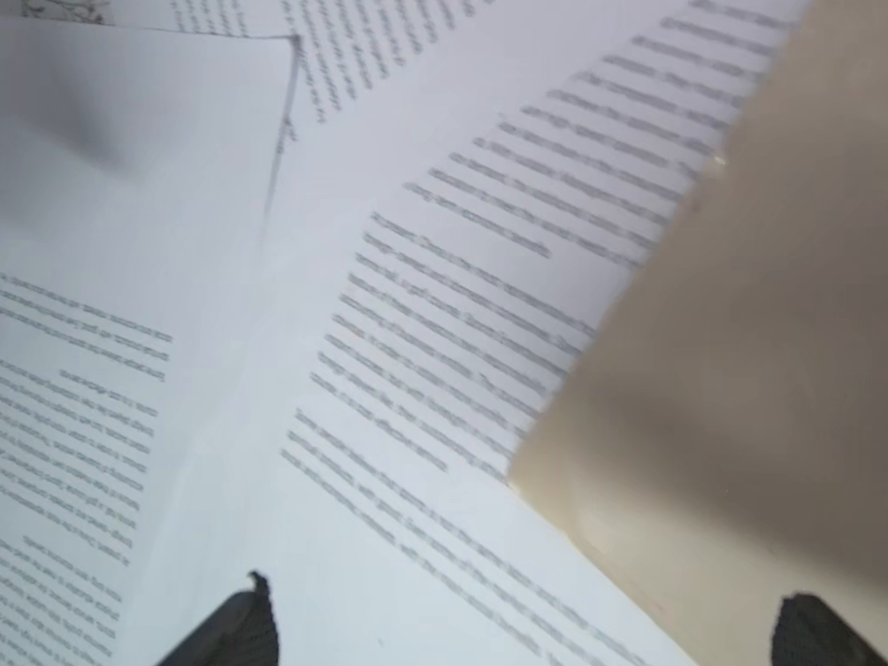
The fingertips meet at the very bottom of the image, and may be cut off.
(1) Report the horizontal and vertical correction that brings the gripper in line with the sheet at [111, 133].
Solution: Left 158 mm, then up 35 mm.
